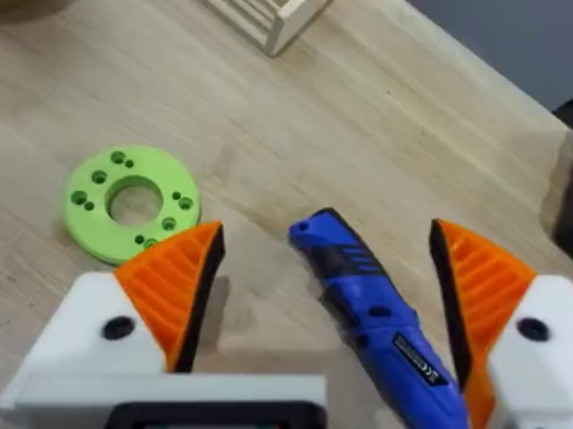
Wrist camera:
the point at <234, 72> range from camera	15 inches
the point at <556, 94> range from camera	50 inches
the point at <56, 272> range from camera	12 inches
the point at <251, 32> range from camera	16 inches
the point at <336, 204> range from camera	15 inches
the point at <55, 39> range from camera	14 inches
